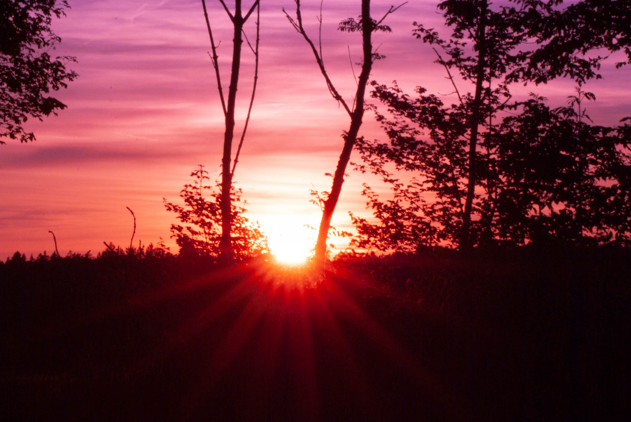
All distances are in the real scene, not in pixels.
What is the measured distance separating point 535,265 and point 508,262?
507 mm

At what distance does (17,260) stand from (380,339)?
13.4m

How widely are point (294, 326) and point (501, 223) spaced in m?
8.60

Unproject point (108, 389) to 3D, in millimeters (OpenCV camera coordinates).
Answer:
(-2944, 2543, 9728)

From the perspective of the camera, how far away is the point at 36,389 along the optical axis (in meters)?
10.1

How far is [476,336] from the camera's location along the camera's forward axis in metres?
9.95

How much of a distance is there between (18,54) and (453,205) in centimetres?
1437

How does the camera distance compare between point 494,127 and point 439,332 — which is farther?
point 494,127

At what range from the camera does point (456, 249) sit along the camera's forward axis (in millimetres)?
13448

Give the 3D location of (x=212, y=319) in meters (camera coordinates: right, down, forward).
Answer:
(-2.12, 2.24, 14.23)

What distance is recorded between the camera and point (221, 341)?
12785mm

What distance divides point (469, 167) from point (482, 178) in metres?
0.55

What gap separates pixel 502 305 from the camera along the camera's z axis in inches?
388

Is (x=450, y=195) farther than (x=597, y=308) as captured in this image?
Yes

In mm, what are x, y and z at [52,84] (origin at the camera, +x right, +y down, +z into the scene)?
(-6881, -3321, 18090)

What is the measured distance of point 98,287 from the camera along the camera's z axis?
19145 millimetres

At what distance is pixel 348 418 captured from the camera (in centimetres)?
883

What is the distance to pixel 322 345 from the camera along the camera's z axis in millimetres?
11369

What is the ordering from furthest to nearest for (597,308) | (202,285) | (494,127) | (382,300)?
(494,127) > (202,285) > (382,300) > (597,308)

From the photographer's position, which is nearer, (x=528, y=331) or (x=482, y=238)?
(x=528, y=331)

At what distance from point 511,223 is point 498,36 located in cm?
839

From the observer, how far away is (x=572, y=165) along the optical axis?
1815cm

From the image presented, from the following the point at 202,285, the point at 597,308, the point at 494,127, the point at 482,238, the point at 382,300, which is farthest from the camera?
the point at 494,127
